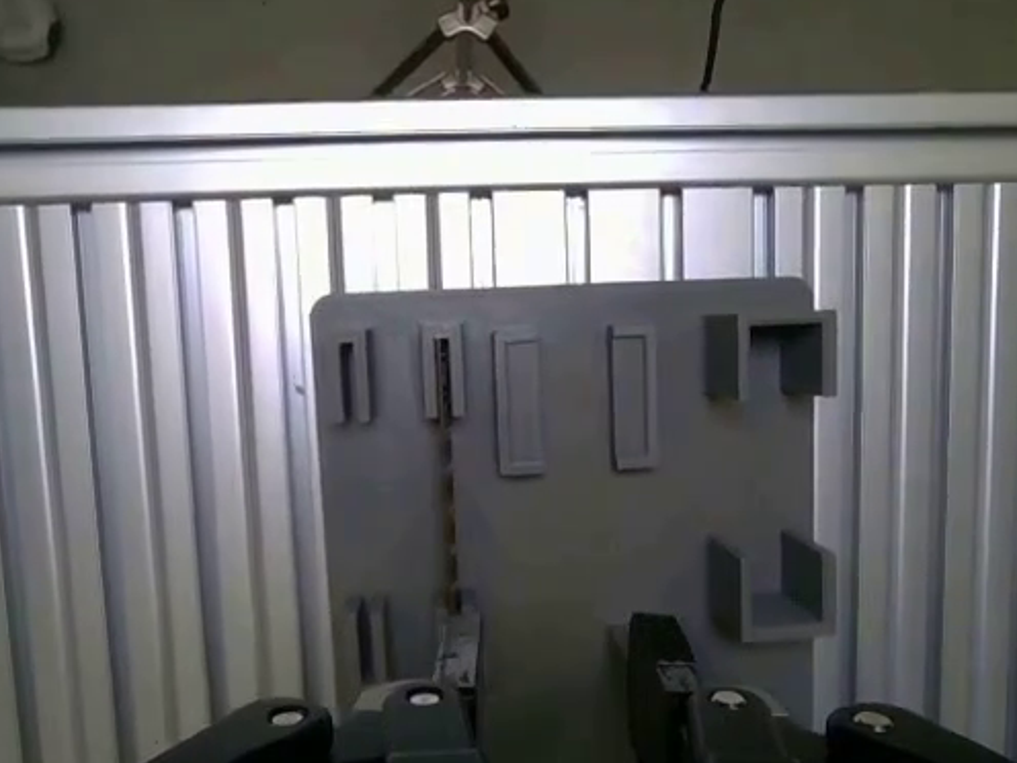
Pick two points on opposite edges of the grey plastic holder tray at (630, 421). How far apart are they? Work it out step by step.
Actual size ≈ 20.4 cm
Edges: (327, 546), (809, 526)
Size in the image = √((809 - 327)² + (546 - 526)²) = 482 px
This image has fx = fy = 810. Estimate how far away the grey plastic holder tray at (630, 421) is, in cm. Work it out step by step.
Depth = focal length × actual size / size in the image = 810 × 20.4 / 482 = 34.3 cm
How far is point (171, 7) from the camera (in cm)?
103.8
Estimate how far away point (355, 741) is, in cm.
11.0
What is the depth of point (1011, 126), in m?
0.34
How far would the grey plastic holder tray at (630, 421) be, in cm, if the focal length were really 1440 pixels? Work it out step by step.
Depth = focal length × actual size / size in the image = 1440 × 20.4 / 482 = 60.9 cm
